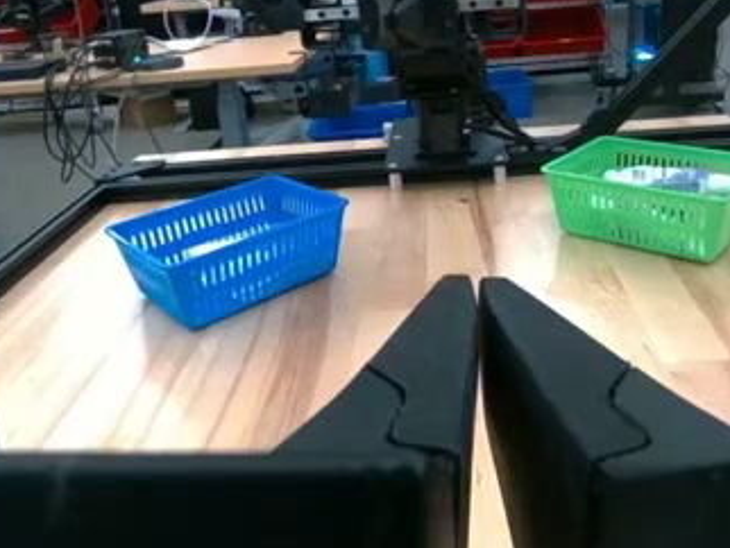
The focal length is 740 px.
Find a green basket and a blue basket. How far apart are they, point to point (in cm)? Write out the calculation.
Green basket: at (685, 225), depth ≈ 53.4 cm
Blue basket: at (236, 245), depth ≈ 50.5 cm
Gap across the image ≈ 32.0 cm
Depth gap = 53.4 - 50.5 = 2.9 cm
Distance = sqrt(gap across the image^2 + depth gap^2) = sqrt(32.0^2 + 2.9^2) = 32.1 cm
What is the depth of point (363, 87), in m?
2.587
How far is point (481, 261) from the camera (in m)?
0.575
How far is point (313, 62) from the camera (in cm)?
211.4
